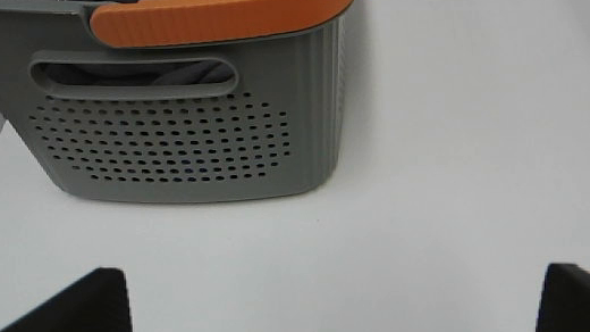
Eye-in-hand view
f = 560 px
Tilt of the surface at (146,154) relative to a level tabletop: 86°
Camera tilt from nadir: 41°
